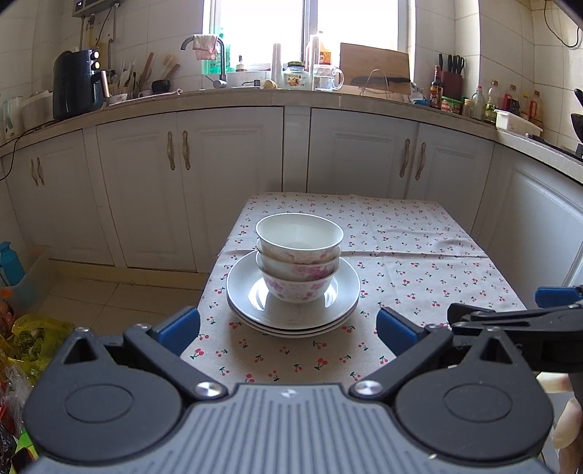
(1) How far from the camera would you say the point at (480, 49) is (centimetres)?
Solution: 77.2 centimetres
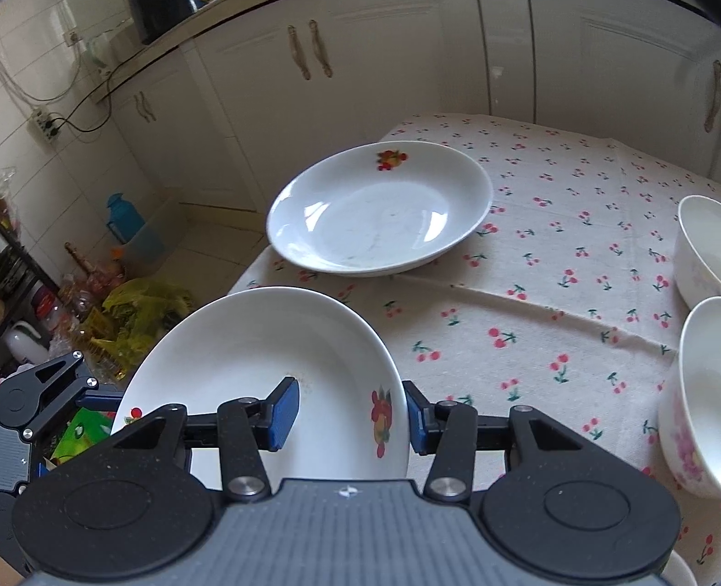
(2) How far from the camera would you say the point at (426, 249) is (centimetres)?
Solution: 25.0 centimetres
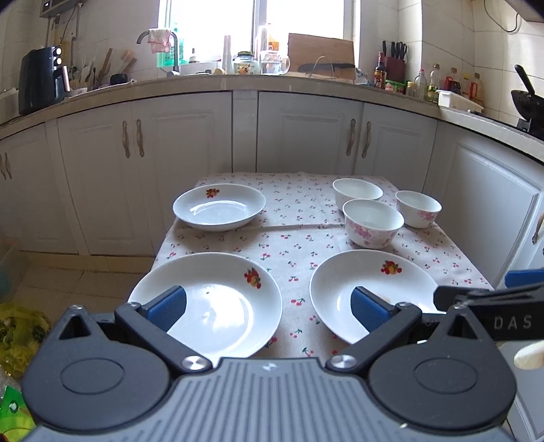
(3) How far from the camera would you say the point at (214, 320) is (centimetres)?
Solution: 27.9 centimetres
